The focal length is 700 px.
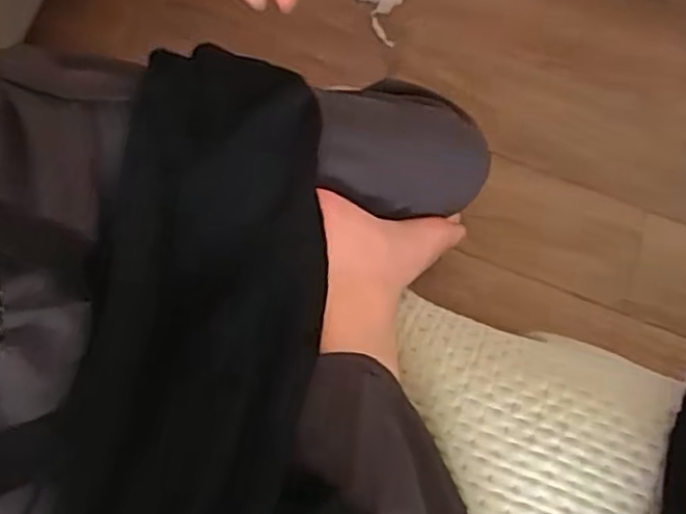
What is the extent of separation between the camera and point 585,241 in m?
0.981

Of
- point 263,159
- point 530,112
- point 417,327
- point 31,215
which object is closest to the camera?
point 31,215

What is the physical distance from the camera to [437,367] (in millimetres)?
492

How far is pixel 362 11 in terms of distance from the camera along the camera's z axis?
1.012 metres

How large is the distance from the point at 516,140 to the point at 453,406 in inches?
23.72

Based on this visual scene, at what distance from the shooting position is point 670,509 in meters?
0.457

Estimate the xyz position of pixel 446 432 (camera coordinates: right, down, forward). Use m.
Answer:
(0.070, 0.117, 0.480)

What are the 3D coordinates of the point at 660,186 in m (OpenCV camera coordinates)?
(0.455, -0.102, 0.985)

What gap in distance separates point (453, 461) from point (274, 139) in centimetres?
24.3

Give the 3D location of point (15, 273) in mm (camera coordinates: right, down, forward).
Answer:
(-167, 8, 362)

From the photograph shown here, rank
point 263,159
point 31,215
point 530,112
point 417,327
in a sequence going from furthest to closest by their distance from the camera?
point 530,112 → point 417,327 → point 263,159 → point 31,215

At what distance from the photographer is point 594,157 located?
39.18 inches

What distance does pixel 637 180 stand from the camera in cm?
98.8

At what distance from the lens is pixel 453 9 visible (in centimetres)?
101.1

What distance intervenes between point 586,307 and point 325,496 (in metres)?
0.666

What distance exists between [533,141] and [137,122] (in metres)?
0.695

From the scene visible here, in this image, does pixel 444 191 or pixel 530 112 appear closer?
pixel 444 191

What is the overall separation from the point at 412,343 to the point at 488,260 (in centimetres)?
49.1

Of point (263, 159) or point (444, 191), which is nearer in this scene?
point (263, 159)

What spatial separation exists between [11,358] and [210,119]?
0.182 meters

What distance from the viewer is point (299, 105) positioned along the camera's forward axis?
1.513 feet

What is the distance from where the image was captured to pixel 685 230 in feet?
3.200
